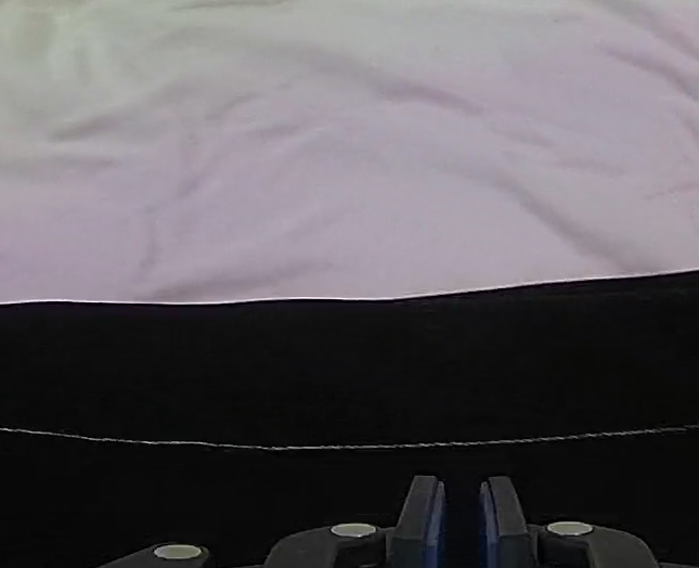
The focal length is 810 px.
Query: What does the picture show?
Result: It shows a pale pinkish-white, wrinkled fabric above a black area crossed by a thin light line, with dark gripper fingers at the bottom.
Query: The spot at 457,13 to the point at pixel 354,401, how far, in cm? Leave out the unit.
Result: 25.1
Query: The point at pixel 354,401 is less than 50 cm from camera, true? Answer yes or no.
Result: yes
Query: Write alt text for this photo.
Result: A robot gripper in front of a black area with a thin pale line, with wrinkled pale fabric beyond.
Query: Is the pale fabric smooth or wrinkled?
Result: The pale fabric is lightly wrinkled.
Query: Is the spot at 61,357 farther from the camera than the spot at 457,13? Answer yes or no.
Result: no
